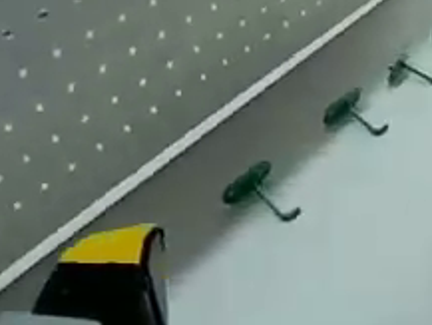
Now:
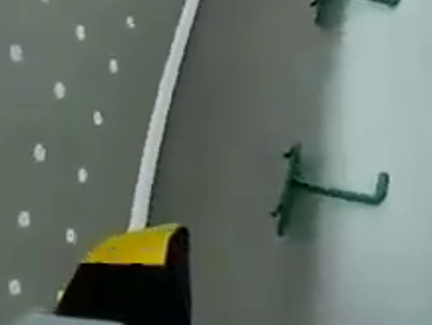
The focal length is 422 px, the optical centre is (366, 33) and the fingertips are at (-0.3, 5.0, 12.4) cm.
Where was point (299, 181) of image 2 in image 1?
[256, 187]
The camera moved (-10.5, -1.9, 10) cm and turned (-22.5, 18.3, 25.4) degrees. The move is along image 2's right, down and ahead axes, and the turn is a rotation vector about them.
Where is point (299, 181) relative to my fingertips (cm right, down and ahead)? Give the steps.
Match in image 1: (256, 187)
Lens distortion: large, but it has little effect on this depth
Corrected for the turn = (256, 187) rotated by (22.5, -18.3, -25.4) degrees = (161, 89)
Parallax in x = 161 - 299 = -138 px
Pixels from centre = 161 - 366 = -205 px
Depth = (focal length · move right - pixels from centre · move ahead) / parallax = (422 · (-10.5) - (-205) · 10) / (-138) = (-4431 - (-2050)) / (-138) = -2381 / (-138) = 17.3 cm
Right of the camera ≈ -2.9 cm
Down from the camera ≈ 6.4 cm
From the fingertips = (right, down, depth) - fingertips = (-2.9, 6.4, 17.3) - (-0.3, 5.0, 12.4) = (-2.6, 1.4, 4.9) cm
Between the fingers? no
